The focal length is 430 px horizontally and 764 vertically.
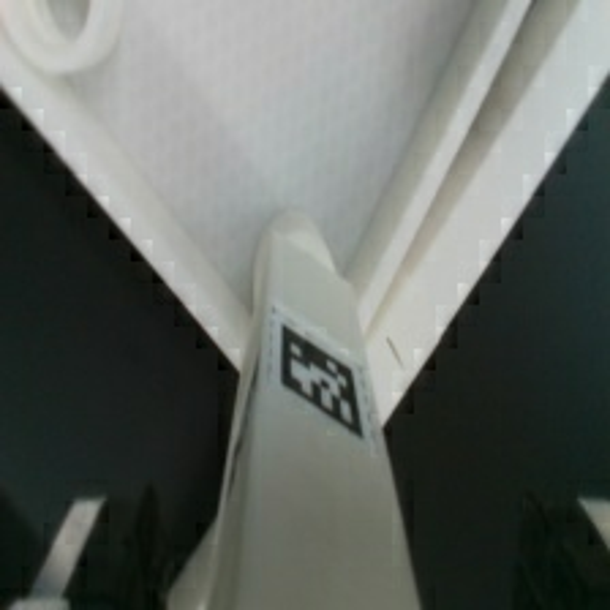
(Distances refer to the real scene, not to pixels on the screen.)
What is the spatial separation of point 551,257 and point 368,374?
0.137 metres

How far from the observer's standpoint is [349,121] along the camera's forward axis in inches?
7.09

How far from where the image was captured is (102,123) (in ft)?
0.529

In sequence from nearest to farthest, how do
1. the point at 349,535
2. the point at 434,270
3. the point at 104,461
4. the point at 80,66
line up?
1. the point at 349,535
2. the point at 80,66
3. the point at 434,270
4. the point at 104,461

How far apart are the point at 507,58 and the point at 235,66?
0.347 feet

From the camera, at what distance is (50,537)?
19.7cm

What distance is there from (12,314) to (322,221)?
0.130 metres

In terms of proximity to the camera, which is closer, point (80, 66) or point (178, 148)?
point (80, 66)

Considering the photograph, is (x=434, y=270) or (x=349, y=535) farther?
(x=434, y=270)

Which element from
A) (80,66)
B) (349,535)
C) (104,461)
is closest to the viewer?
(349,535)

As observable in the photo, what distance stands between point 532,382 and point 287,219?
135 millimetres

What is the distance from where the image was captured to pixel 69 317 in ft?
0.592

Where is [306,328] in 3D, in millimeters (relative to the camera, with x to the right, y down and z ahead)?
(-1, 4, 113)

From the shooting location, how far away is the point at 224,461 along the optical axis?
0.203 m

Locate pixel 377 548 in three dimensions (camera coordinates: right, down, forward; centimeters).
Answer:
(1.2, 2.5, 7.6)

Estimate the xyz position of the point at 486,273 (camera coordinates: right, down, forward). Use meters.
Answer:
(0.084, -0.007, 0.204)

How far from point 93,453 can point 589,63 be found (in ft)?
0.729

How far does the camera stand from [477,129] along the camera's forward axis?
0.543 ft

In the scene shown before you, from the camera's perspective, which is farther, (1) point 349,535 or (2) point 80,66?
(2) point 80,66

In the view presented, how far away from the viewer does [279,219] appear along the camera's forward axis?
0.594 feet

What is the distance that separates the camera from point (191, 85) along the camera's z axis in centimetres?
16.9

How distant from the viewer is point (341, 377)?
10.7 cm
